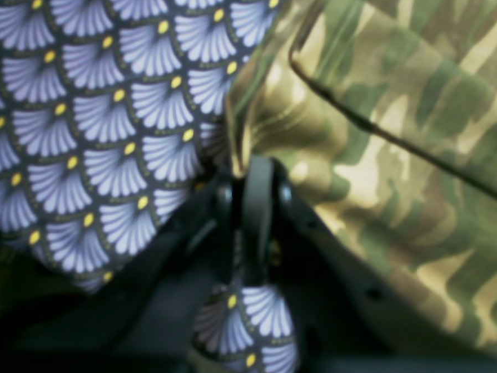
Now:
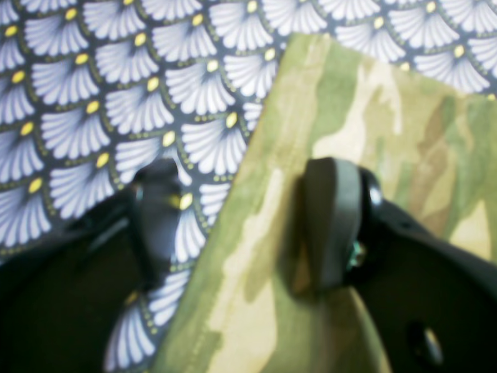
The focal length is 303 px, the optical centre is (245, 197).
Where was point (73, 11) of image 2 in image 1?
out of view
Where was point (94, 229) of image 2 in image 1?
on the gripper
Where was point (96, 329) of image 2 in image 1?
on the gripper
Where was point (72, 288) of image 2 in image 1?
on the gripper
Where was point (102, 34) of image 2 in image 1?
out of view
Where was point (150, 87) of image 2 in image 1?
out of view
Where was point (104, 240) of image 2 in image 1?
on the gripper
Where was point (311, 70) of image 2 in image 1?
out of view
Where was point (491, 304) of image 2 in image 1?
on the gripper
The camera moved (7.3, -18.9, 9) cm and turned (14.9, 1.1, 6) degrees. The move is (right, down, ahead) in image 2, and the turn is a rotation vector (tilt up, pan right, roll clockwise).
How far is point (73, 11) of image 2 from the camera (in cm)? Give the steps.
Same point in image 1: out of view, so can't triangulate
Depth ≈ 15.1 cm
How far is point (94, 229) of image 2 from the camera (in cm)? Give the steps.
Same point in image 1: it moves with the camera, so can't triangulate
Depth ≈ 7.4 cm
